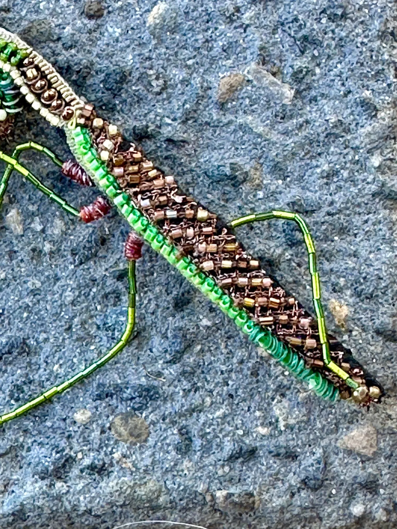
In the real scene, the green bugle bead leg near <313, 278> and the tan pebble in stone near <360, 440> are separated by one inch, point to point.
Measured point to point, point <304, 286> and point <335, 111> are one inch apart.
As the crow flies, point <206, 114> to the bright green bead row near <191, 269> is one inch.
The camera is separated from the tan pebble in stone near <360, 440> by six inches.
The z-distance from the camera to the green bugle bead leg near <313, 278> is six inches.
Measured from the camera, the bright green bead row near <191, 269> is six inches away.
